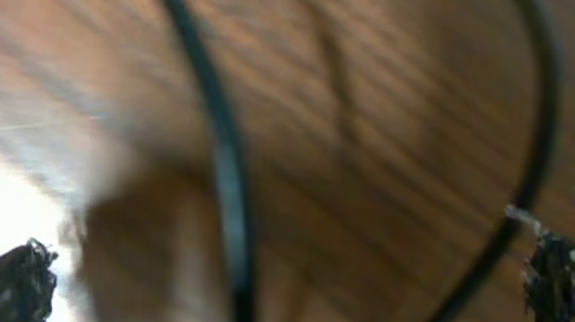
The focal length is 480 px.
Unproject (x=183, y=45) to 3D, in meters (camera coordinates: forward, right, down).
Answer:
(0.114, -0.025, -0.028)

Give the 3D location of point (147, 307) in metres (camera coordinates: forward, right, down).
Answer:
(0.118, -0.033, 0.035)

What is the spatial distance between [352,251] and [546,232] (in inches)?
2.12

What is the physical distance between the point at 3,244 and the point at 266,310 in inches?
2.51

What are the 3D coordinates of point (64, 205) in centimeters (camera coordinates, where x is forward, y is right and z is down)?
(11.2, -5.2, 1.0)

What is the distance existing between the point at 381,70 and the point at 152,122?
2.30 inches

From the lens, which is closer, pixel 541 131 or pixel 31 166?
pixel 31 166

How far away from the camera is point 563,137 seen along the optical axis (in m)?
0.132

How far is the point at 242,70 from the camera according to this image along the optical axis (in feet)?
0.383

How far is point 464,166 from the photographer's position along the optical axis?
0.421 feet

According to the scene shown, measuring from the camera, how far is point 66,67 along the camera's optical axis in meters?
0.110

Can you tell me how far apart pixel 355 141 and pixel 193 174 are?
41mm

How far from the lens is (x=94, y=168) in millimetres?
113

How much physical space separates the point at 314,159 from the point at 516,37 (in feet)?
0.210

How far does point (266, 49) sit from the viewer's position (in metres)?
0.117

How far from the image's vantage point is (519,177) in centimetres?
13.1

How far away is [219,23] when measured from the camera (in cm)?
11.5

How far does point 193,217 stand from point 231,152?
0.018 metres

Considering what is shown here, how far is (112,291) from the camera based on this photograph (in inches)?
4.56
